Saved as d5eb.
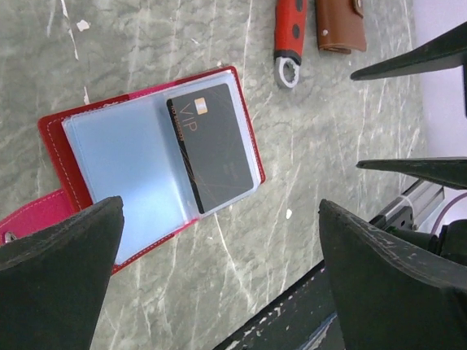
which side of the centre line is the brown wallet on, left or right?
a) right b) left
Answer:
a)
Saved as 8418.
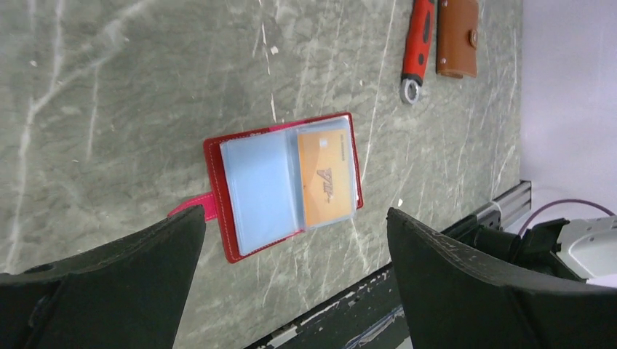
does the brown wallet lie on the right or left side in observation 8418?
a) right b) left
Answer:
a)
